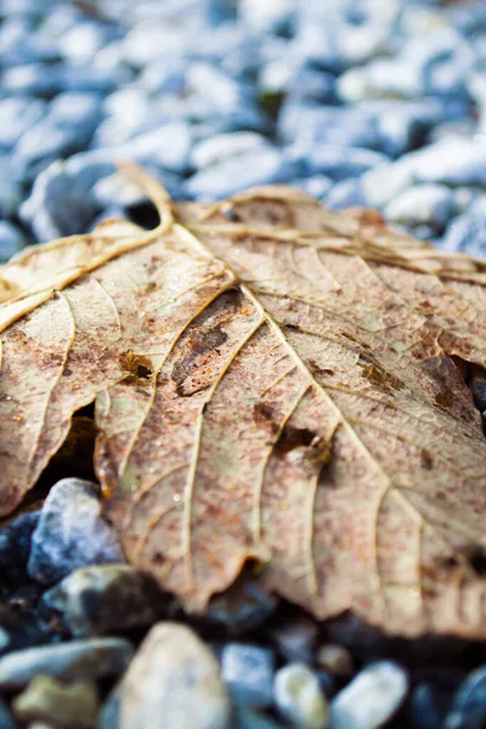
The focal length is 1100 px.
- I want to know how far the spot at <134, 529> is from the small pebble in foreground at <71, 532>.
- 0.015 m.
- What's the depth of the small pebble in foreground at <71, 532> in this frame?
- 0.195 m.
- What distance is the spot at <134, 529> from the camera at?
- 0.187 m.
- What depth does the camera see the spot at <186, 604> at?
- 0.178 m.
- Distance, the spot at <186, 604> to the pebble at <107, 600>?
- 0.013 m.
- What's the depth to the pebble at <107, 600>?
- 0.181 m.
